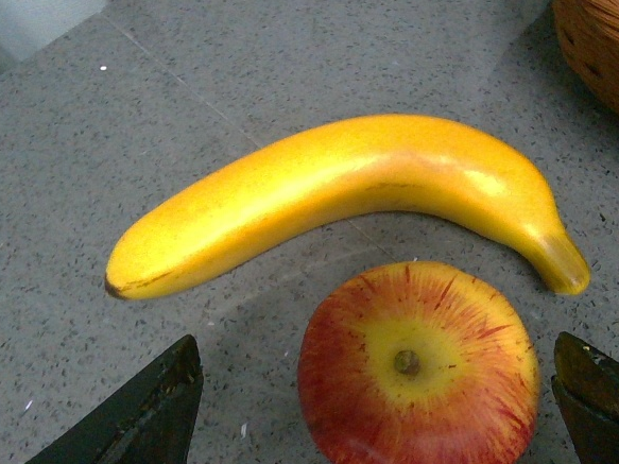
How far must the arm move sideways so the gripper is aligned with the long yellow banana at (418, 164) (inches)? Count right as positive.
+1.0
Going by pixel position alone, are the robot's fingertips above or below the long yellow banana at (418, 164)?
below
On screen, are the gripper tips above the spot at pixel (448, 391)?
yes
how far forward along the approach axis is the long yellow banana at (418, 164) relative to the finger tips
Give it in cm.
7.9
